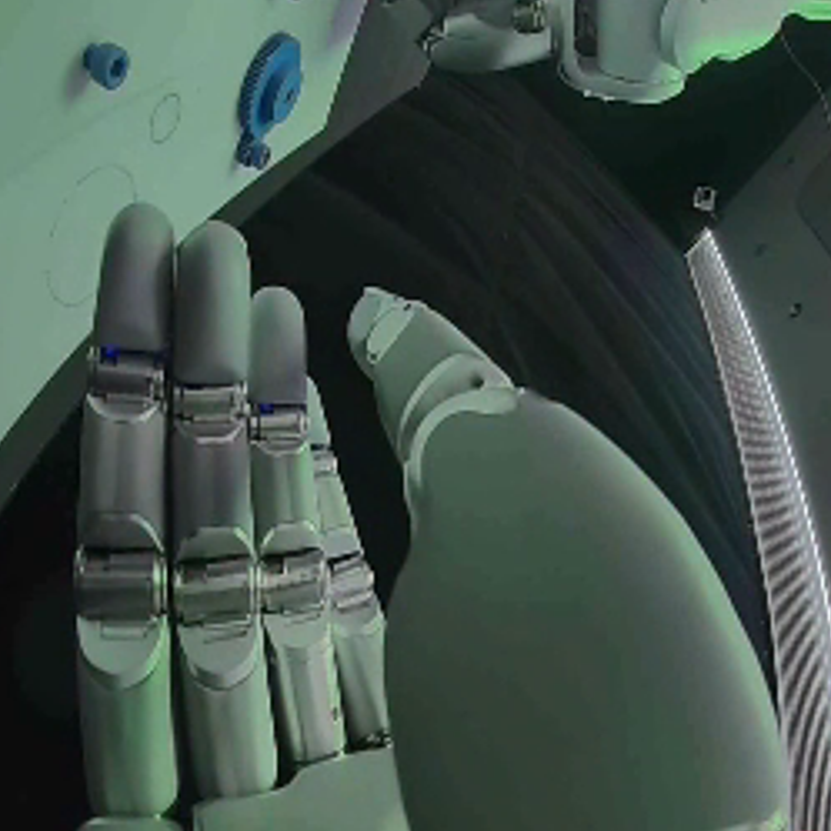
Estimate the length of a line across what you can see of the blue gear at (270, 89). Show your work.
Actual size ≈ 7.7 cm
Opposite edges: (245, 165), (289, 35)
Size in pixels = √((289 − 245)² + (165 − 35)²) = 137 px
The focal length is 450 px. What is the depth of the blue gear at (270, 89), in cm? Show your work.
Depth = focal length × actual size / size in pixels = 450 × 7.7 / 137 = 25.3 cm
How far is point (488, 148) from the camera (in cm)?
146.1
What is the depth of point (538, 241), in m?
1.341
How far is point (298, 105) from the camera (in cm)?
32.1
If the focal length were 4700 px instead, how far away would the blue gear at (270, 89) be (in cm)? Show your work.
Depth = focal length × actual size / size in pixels = 4700 × 7.7 / 137 = 264.2 cm
